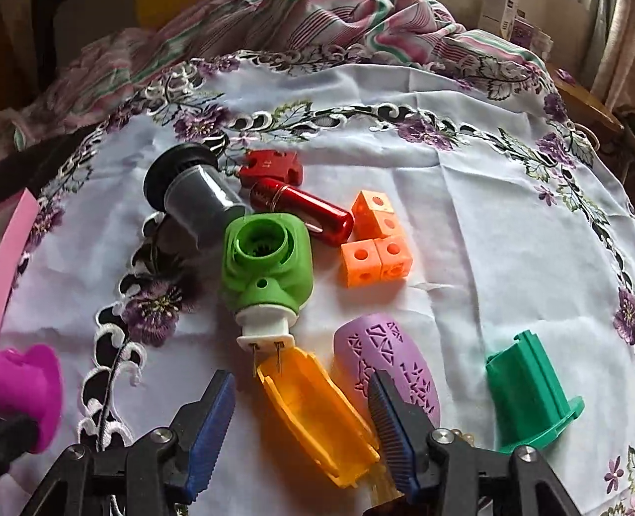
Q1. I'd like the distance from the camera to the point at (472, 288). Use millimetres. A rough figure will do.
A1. 182 mm.

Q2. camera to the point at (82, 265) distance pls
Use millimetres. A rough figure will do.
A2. 187 mm.

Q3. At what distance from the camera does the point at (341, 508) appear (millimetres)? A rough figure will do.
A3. I'd say 109 mm.

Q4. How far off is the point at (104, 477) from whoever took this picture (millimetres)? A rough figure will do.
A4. About 51 mm.

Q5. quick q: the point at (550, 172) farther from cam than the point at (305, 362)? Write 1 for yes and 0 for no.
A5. 1

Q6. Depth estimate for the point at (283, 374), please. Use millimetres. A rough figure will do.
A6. Its depth is about 138 mm.

